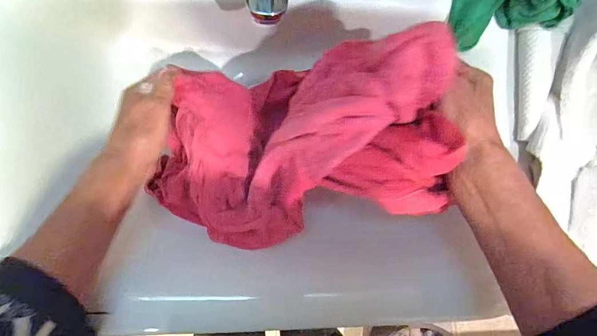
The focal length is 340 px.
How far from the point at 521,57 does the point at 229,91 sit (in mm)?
282

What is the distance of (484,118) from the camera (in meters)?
0.260

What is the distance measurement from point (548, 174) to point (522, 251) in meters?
0.157

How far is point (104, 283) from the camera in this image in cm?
28.6

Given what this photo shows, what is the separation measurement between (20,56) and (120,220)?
175 mm

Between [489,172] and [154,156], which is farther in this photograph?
[154,156]

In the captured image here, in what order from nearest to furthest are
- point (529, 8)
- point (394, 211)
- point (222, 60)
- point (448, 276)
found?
point (394, 211) → point (529, 8) → point (448, 276) → point (222, 60)

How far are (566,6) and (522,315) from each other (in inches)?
10.26

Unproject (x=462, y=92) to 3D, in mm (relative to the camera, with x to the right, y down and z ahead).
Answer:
(128, -59, 267)

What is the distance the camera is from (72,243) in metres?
0.245

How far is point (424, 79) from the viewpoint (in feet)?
0.761

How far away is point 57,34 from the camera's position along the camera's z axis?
313mm

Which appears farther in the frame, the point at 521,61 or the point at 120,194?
the point at 521,61

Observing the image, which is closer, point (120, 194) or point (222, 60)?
point (120, 194)

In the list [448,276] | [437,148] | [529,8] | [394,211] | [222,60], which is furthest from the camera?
[222,60]

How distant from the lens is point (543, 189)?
35.8cm

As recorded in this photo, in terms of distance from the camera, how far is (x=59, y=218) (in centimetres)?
24.4

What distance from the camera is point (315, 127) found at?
0.858ft

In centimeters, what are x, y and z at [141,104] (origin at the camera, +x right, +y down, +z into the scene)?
(-13.3, -5.4, 29.0)

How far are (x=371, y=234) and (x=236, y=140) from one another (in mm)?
202

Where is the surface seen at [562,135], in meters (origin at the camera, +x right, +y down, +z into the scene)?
(0.255, -0.031, 0.330)

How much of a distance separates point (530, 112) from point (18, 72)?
0.473m

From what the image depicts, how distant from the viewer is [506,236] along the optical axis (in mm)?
248
